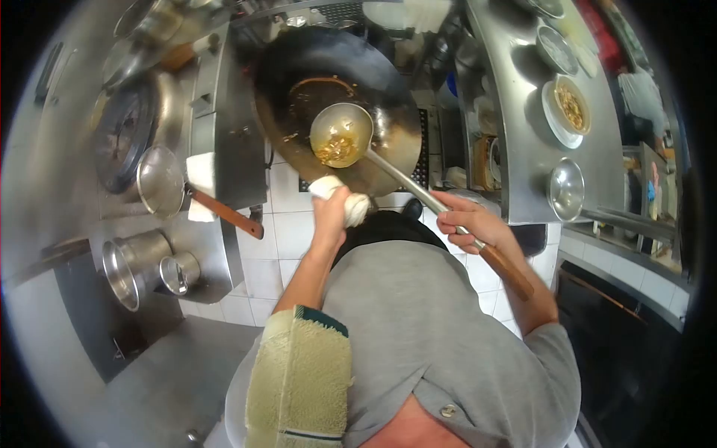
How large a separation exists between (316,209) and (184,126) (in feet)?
2.028

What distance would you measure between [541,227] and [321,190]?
1.141 m

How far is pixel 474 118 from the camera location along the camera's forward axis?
2.140 feet

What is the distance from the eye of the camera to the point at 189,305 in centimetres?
171.9

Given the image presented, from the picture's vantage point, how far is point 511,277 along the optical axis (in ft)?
0.904

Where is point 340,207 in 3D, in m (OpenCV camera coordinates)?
(-0.010, -0.029, 0.355)

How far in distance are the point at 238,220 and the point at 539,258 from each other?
1137 mm

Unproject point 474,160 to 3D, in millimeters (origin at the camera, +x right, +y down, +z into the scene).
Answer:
(454, -237, 703)

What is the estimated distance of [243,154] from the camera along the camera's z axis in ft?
2.456

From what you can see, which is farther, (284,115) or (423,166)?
(423,166)

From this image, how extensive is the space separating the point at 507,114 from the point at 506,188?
0.181m

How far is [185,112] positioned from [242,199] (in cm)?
42.2

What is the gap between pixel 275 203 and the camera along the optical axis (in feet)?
4.474

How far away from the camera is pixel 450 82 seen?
74.1 centimetres

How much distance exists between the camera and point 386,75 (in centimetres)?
52.9

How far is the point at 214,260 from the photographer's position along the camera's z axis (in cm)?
58.3

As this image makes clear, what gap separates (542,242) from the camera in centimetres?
80.5

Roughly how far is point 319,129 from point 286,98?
0.109m

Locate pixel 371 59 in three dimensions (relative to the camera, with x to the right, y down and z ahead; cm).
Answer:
(6.7, -45.9, 50.2)
